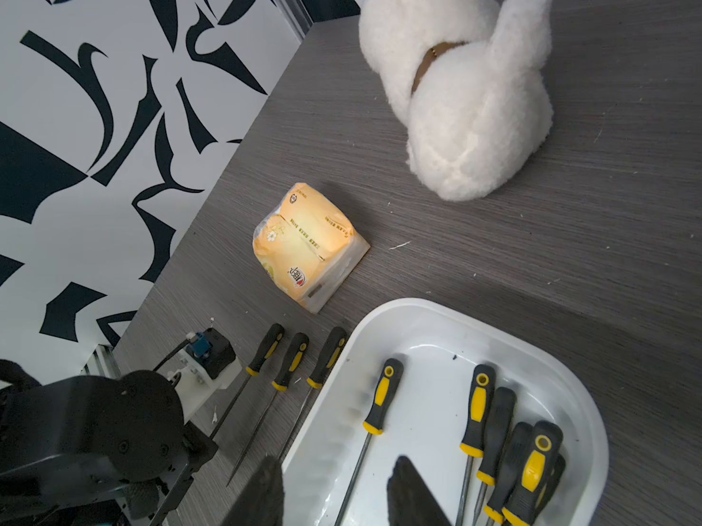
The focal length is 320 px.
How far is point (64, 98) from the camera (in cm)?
48.0
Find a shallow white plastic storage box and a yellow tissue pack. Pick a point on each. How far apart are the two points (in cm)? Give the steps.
Shallow white plastic storage box: pixel (441, 342), depth ≈ 26.8 cm
Yellow tissue pack: pixel (308, 244), depth ≈ 35.2 cm
Gap across the image ≈ 14.8 cm
Depth gap = 35.2 − 26.8 = 8.4 cm
Straight-line distance = √(gap across the image² + depth gap²) = √(14.8² + 8.4²) = 17.0 cm
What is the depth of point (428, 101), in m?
0.251
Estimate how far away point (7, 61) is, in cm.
43.0
